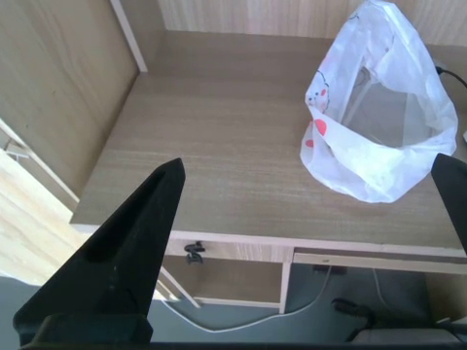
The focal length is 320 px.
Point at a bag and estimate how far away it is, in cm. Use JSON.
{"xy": [381, 129], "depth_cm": 54.4}
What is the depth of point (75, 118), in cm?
47.2
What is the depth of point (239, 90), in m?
0.595
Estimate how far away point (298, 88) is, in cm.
60.2
